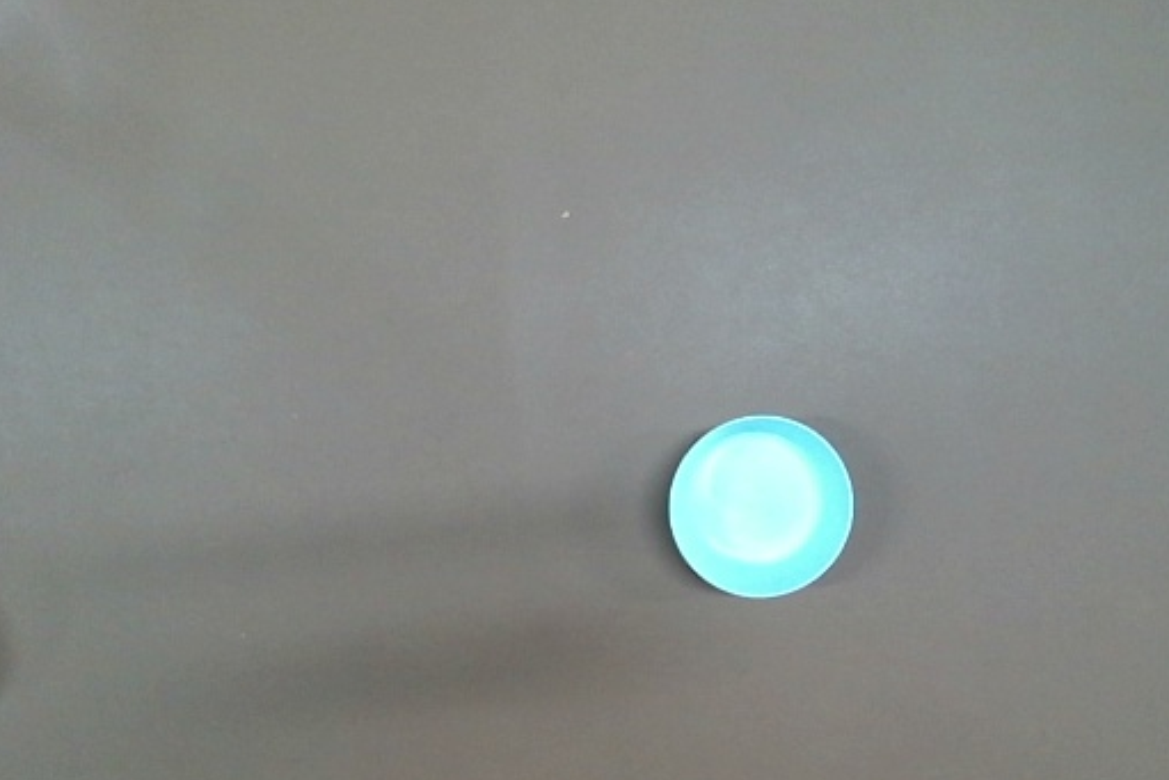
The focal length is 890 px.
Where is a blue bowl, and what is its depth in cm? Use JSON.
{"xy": [762, 486], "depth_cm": 60.5}
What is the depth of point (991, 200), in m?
0.584
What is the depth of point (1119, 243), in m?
0.586
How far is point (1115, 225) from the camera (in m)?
0.584
